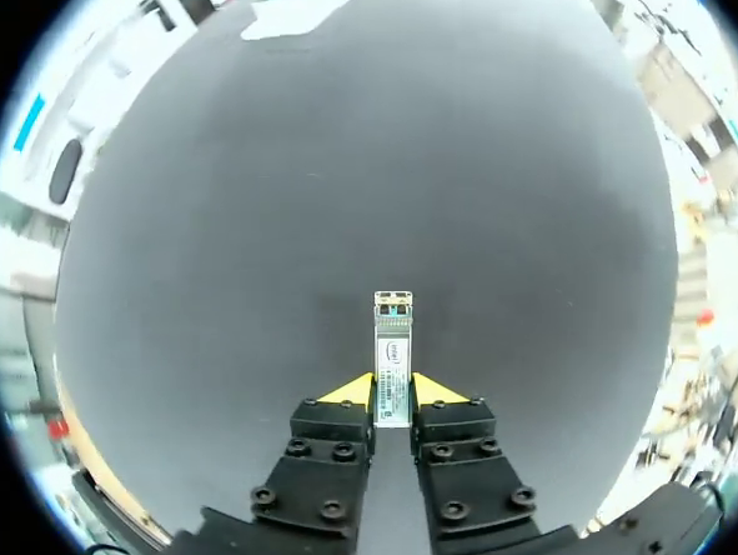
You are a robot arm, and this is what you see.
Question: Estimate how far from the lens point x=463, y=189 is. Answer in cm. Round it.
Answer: ~12 centimetres.

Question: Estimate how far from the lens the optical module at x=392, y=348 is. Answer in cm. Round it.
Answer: ~11 centimetres.

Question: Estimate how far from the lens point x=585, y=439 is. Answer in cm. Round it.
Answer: ~9 centimetres.

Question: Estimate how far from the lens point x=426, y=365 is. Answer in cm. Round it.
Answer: ~11 centimetres.

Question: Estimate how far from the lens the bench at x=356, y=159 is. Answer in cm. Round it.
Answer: ~13 centimetres.

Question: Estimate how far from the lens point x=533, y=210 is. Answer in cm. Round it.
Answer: ~11 centimetres.

